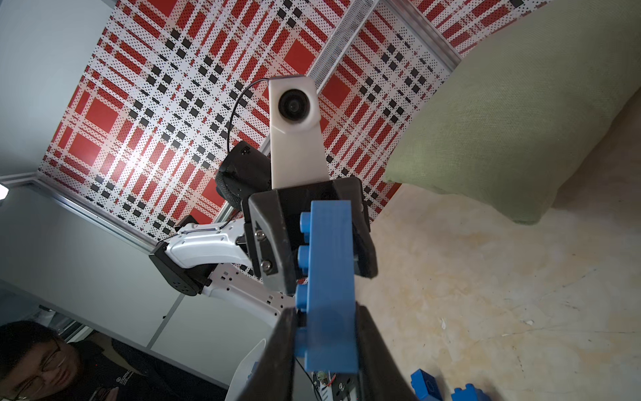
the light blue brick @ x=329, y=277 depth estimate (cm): 9.8
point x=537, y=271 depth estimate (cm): 30.1
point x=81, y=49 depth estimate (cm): 61.5
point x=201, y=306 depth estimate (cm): 88.2
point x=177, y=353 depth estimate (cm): 92.5
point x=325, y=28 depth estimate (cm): 65.4
